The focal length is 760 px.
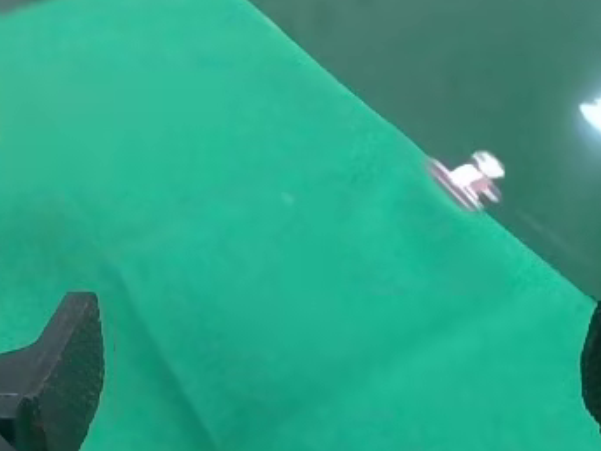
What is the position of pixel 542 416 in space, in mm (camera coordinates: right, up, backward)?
(182, -144, -564)

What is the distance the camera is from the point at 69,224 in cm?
81.6

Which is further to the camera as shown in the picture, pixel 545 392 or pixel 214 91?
pixel 214 91

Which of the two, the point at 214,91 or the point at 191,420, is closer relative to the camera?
the point at 191,420

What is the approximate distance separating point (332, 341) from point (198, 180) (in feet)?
0.87

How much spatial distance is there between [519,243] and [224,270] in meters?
0.27

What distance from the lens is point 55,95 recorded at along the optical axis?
0.98 meters

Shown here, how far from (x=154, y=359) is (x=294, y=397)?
13.8cm

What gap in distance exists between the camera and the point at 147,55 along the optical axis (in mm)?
995

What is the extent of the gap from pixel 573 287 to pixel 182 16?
64.6 cm

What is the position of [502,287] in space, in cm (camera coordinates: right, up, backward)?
(17.2, -5.4, -64.9)

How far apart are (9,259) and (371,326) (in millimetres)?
399

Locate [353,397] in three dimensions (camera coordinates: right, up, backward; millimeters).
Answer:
(43, -139, -608)

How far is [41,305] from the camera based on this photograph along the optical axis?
0.75 metres

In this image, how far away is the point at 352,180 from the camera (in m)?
0.77

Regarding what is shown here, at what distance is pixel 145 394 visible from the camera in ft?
2.14

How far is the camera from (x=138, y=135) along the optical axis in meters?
0.89

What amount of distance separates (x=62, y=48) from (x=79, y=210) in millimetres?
327

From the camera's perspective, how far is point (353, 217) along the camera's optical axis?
0.74 metres

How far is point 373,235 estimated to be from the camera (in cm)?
72.1
